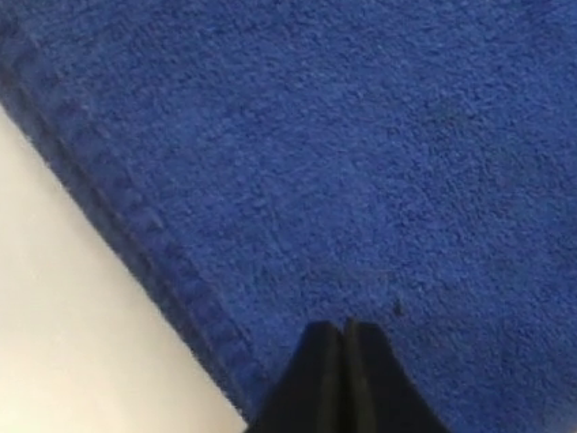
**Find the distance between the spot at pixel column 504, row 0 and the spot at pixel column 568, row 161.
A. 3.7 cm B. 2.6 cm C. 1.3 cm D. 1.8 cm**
A

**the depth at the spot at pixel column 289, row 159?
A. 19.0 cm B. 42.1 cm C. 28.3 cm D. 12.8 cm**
D

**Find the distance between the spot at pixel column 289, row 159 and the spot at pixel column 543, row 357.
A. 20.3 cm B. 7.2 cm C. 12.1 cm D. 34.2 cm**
B

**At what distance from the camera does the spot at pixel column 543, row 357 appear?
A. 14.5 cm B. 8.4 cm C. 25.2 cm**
A

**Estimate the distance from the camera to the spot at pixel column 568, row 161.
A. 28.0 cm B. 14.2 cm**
B

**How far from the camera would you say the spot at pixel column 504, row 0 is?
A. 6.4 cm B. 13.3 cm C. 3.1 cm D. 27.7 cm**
B

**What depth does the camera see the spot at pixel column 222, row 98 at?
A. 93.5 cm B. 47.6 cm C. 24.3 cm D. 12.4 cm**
D

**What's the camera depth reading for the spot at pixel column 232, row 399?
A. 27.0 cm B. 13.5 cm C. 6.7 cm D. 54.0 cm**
B

